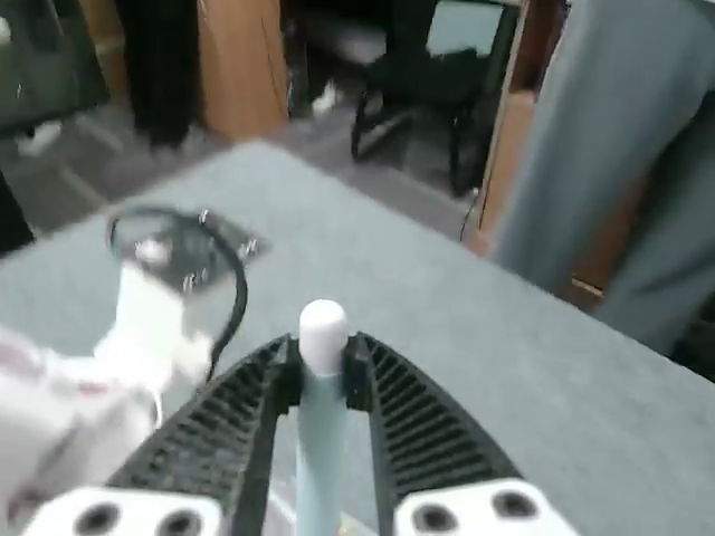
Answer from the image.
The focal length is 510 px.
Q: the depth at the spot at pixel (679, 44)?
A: About 53.7cm from the camera.
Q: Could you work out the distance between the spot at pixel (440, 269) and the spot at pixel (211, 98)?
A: Just about 180.0cm.
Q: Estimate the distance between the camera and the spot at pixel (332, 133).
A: I'd estimate 211.1cm.
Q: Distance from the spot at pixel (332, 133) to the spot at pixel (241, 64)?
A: 43.7cm or so.
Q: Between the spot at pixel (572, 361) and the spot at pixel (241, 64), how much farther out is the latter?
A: It's 148.1cm deeper.
